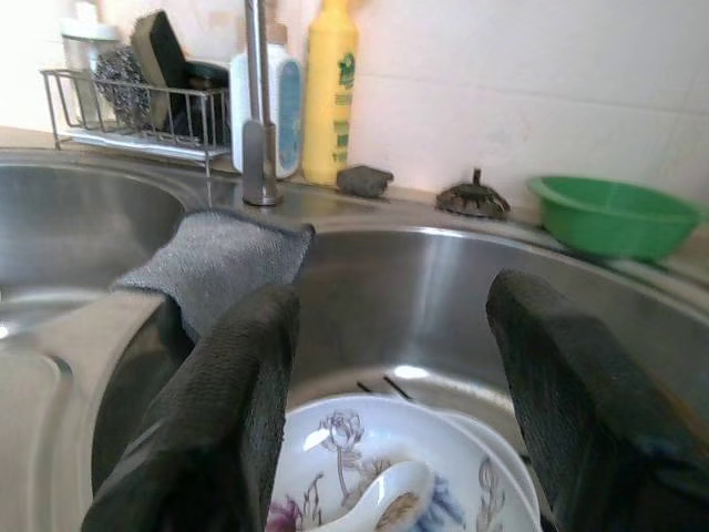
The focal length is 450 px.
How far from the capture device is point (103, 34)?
0.493m

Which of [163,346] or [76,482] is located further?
[163,346]

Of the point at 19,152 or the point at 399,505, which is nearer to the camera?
the point at 399,505

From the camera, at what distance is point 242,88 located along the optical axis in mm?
454

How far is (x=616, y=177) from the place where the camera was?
1.526 ft

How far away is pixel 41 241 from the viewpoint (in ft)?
1.639

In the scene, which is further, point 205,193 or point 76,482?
point 205,193

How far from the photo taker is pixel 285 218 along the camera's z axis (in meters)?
0.393

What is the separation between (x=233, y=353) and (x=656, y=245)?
0.416 m

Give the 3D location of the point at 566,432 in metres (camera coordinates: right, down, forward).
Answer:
(0.031, 0.026, 0.066)

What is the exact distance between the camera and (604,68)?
0.432m

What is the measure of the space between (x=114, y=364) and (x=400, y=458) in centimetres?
20.7

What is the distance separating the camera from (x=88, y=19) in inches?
19.32

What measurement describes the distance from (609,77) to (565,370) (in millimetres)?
470

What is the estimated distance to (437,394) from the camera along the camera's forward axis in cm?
42.8

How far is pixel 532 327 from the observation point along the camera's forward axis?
7.8 cm

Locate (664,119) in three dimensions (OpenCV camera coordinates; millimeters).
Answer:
(305, -138, 437)

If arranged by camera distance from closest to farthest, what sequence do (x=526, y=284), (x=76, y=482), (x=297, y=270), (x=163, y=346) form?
(x=526, y=284) → (x=76, y=482) → (x=163, y=346) → (x=297, y=270)

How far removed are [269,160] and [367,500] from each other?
0.288m

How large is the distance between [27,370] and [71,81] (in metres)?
0.461

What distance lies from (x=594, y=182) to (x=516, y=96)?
0.121 m

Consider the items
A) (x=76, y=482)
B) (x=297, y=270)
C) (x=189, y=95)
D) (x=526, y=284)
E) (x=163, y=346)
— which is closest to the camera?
(x=526, y=284)

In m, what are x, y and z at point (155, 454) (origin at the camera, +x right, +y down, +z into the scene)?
(-0.027, 0.026, 0.060)
